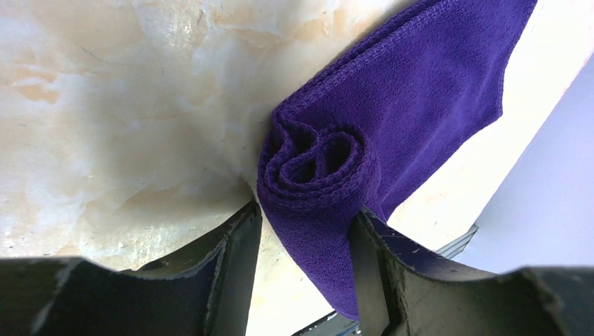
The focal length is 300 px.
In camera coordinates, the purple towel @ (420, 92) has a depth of seventeen centimetres.
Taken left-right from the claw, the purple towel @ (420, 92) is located seven centimetres to the right.
